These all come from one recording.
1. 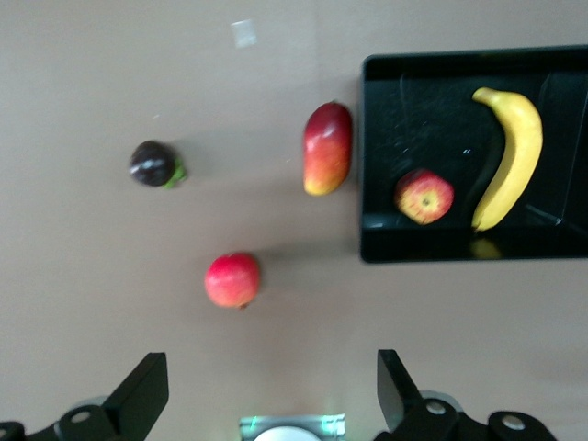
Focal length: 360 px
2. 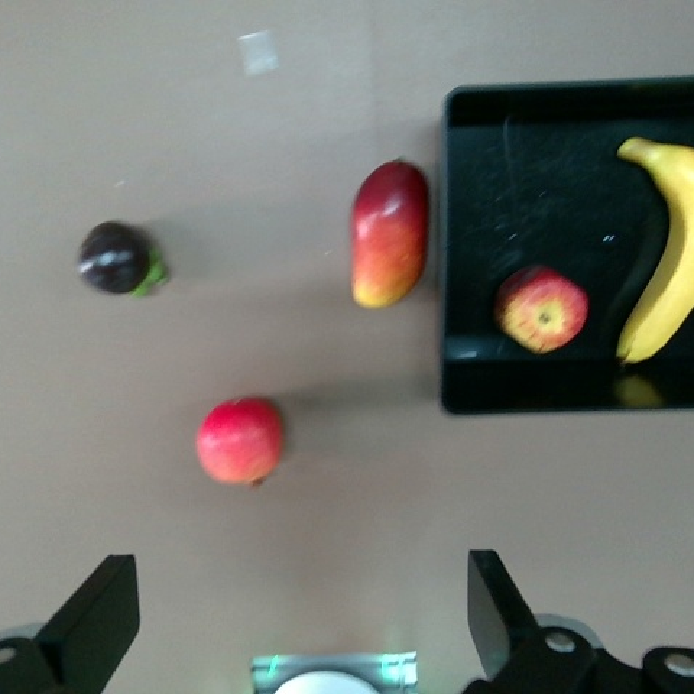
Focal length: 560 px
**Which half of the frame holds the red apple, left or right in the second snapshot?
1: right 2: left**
1

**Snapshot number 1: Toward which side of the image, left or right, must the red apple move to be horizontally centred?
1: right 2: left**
2

